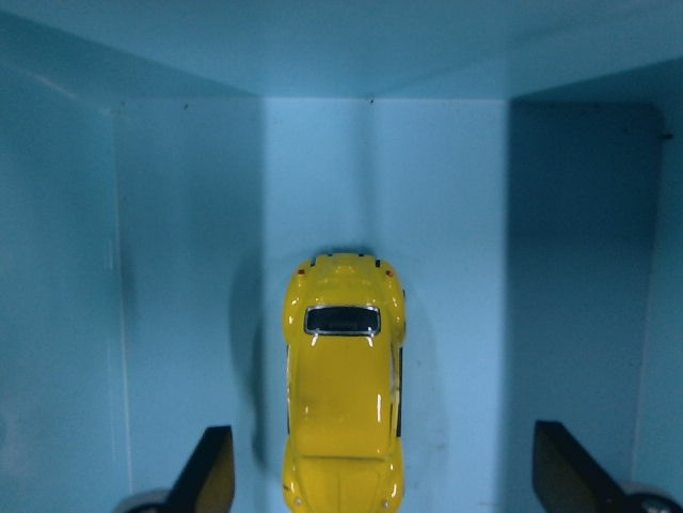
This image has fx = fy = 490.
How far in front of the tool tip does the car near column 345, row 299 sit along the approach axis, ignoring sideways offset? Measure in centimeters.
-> 2.0 centimeters
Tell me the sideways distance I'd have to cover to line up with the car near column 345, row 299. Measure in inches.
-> left 0.5 inches
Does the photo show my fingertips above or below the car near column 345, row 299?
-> below
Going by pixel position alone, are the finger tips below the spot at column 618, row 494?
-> no
